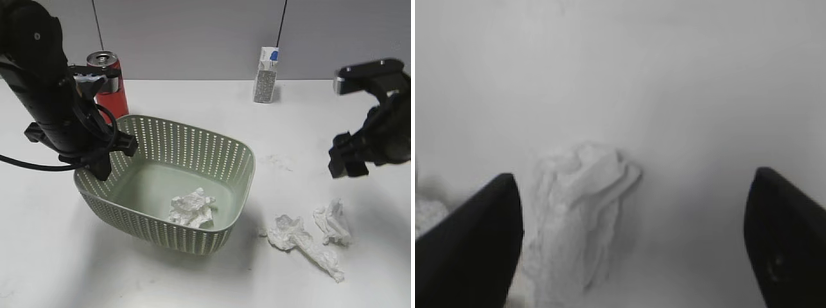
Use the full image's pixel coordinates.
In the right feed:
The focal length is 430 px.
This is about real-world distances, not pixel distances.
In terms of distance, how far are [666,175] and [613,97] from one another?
4.3 centimetres

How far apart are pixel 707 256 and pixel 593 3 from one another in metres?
0.125

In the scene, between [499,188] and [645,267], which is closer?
[499,188]

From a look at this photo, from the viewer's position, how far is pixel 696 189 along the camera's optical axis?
19.7cm

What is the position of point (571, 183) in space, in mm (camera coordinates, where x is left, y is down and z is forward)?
(21, 13, 188)

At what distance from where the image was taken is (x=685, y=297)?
0.202 metres

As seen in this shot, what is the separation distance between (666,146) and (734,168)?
0.033 meters

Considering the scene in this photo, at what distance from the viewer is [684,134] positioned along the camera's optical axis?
195 mm

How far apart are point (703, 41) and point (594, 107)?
5.8 cm

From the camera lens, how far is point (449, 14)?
190 mm

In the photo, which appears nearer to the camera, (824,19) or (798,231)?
(798,231)

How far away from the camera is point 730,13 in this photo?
0.189 meters

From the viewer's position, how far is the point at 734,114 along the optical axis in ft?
0.635

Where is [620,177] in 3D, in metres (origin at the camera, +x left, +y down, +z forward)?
(0.000, 0.010, 0.192)

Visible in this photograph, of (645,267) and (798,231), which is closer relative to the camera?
(798,231)

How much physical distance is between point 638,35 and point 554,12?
3.9cm

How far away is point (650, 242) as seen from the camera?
0.200 meters

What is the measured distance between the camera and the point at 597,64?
191mm

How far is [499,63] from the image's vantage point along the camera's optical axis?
19.2 cm

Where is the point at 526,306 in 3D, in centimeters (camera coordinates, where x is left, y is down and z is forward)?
(4.2, 6.8, 20.2)

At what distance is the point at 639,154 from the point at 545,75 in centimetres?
5.5
